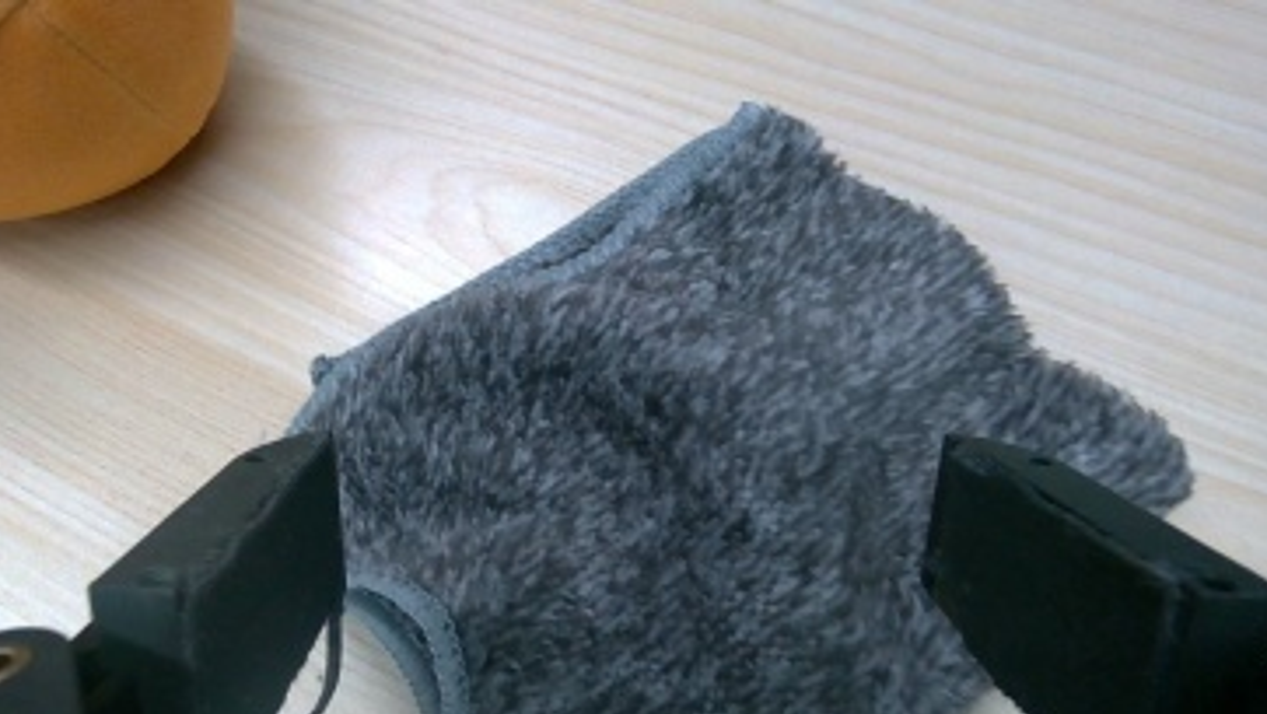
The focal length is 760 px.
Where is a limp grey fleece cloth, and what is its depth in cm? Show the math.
Position in the image: (642, 428)
Edge pixels: (422, 705), (1030, 343)
Apparent size = √((1030 − 422)² + (705 − 343)²) = 708 px
Real size ≈ 13.9 cm
Depth = focal length × real size / apparent size = 760 × 13.9 / 708 = 14.9 cm
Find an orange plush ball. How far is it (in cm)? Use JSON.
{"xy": [12, 103], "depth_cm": 15.8}
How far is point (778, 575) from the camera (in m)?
0.130
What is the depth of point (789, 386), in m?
0.137
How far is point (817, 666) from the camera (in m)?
0.127
